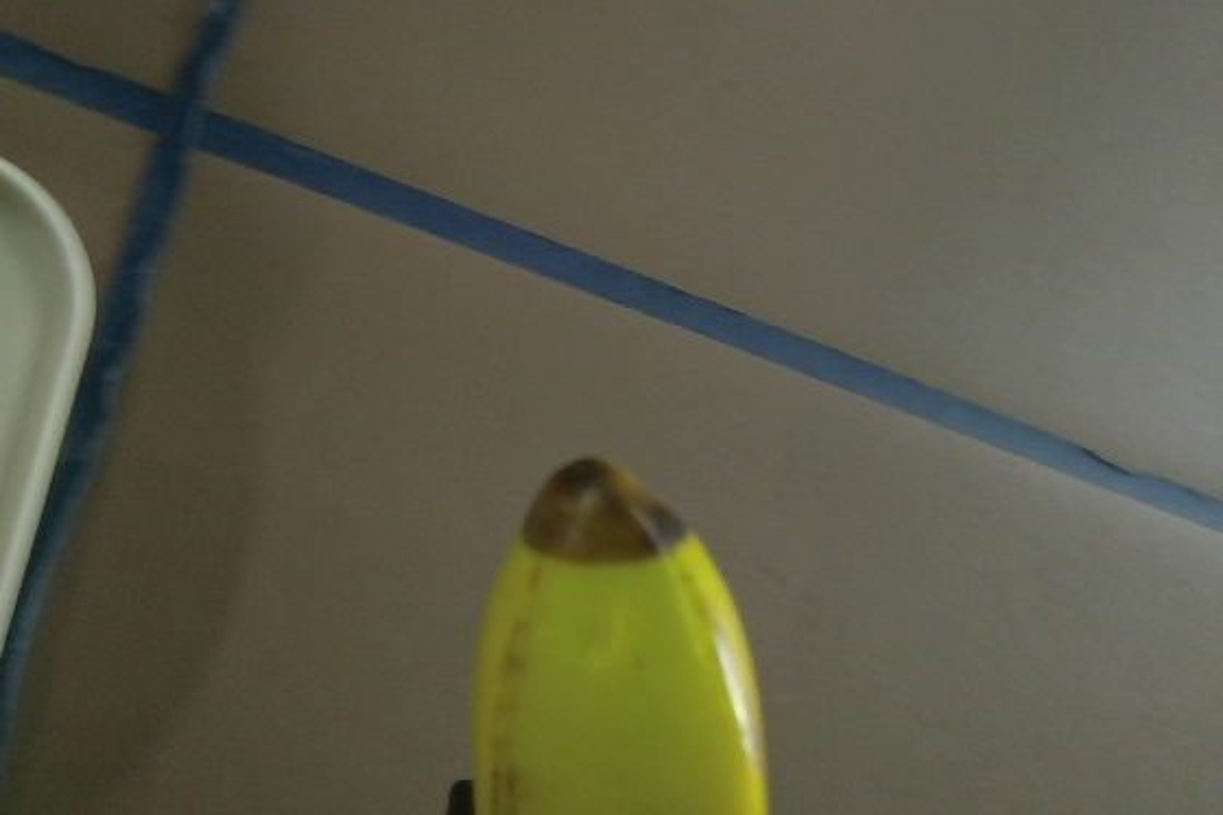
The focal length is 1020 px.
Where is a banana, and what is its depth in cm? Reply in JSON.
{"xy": [614, 700], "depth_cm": 13.9}
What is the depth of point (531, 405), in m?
0.28
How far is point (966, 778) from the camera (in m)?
0.34
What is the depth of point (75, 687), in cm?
24.9
